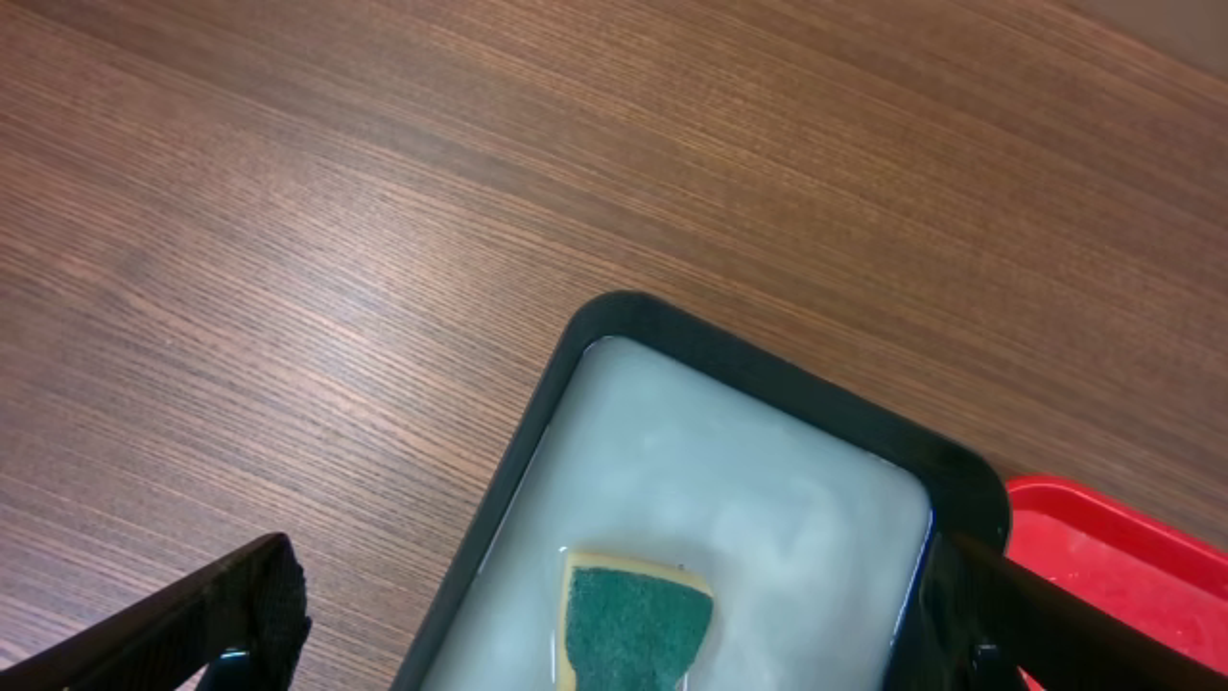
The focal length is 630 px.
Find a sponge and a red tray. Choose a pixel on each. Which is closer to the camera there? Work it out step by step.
Sponge: pixel (637, 603), depth ≈ 22.3 cm
Red tray: pixel (1133, 565), depth ≈ 27.7 cm
Compare the depths: 22.3 < 27.7
Answer: sponge
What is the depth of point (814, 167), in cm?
31.4
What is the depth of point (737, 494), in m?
0.266
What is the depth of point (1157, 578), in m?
0.277
